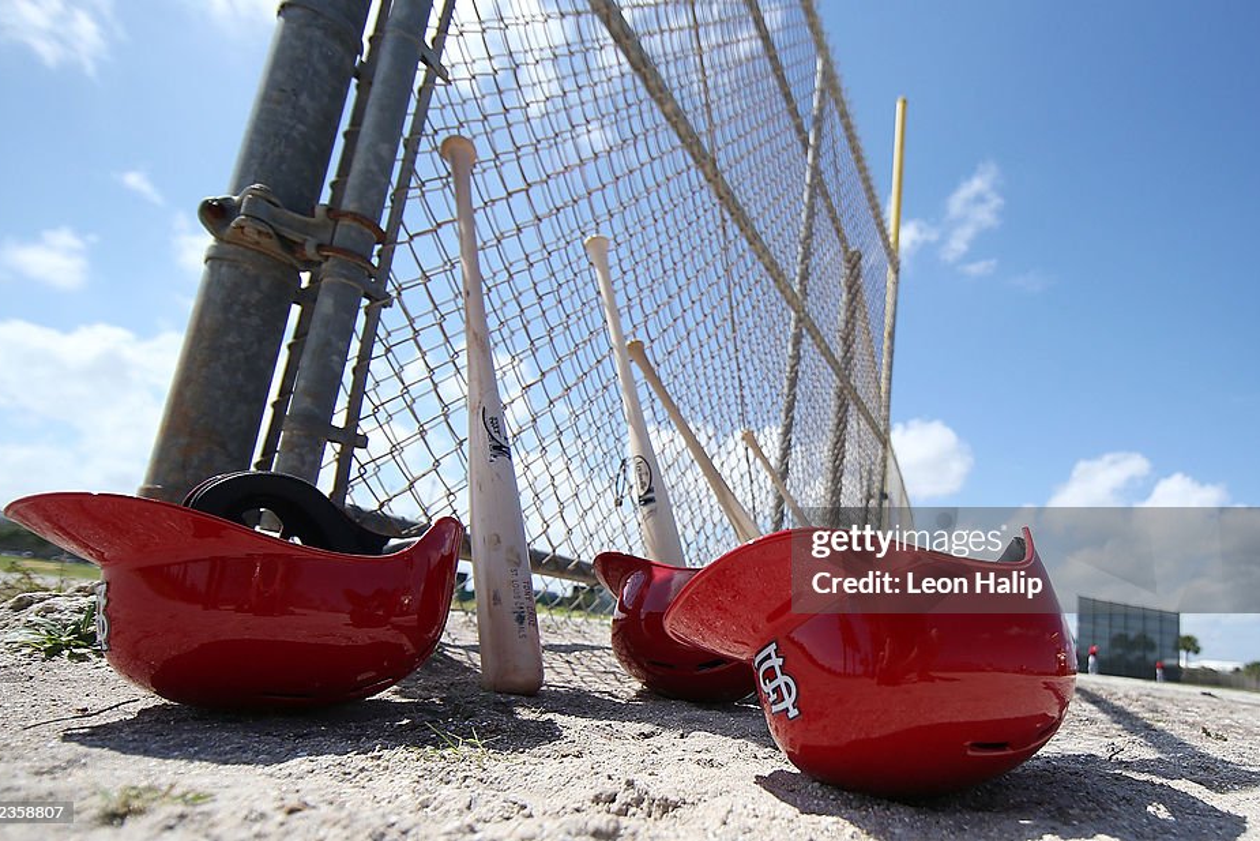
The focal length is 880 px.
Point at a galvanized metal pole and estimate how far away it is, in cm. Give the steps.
Pixel: (801, 289)
Edge pixels: (775, 528), (822, 59)
Apparent size = √((822 − 775)² + (528 − 59)²) = 471 px
Physical size ≈ 198.2 cm
Depth = focal length × physical size ÷ apparent size = 880 × 198.2 ÷ 471 = 370.3 cm
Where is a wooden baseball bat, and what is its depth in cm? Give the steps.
Pixel: (493, 483)
Edge pixels: (457, 139), (515, 693)
Apparent size = √((515 − 457)² + (693 − 139)²) = 557 px
Physical size ≈ 85.1 cm
Depth = focal length × physical size ÷ apparent size = 880 × 85.1 ÷ 557 = 134.4 cm
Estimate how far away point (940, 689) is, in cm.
87.6
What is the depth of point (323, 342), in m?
1.429
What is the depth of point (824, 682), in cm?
90.3
